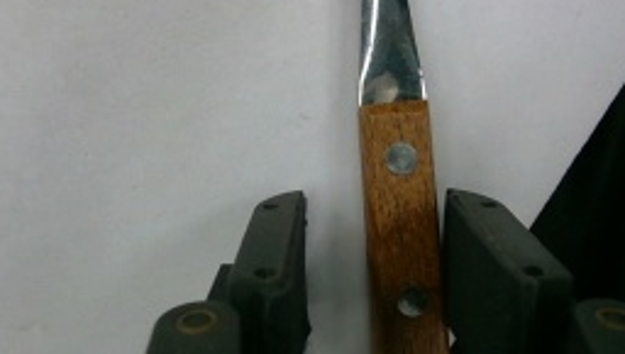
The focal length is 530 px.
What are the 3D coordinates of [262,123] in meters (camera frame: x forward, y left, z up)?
(0.110, 0.010, 0.011)

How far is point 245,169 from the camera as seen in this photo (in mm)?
110

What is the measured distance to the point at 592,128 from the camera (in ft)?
0.36

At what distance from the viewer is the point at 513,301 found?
0.07 meters

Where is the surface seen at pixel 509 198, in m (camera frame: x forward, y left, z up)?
(0.109, -0.041, -0.005)

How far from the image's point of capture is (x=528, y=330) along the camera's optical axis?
0.220ft

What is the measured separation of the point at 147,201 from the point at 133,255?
0.45 inches

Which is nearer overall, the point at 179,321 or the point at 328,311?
the point at 179,321

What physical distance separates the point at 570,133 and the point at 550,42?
0.02 meters

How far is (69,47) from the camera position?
111 mm

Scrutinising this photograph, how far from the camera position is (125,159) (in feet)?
0.36

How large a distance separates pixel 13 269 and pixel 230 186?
0.157ft

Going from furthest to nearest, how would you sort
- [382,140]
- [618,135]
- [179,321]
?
[618,135]
[382,140]
[179,321]

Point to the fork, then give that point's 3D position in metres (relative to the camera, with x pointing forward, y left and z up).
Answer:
(401,272), at (0.089, -0.015, -0.016)

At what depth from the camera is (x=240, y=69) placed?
11.1 cm

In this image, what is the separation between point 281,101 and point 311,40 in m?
0.01

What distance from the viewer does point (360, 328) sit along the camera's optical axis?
109 millimetres

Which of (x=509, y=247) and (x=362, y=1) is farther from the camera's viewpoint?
(x=362, y=1)
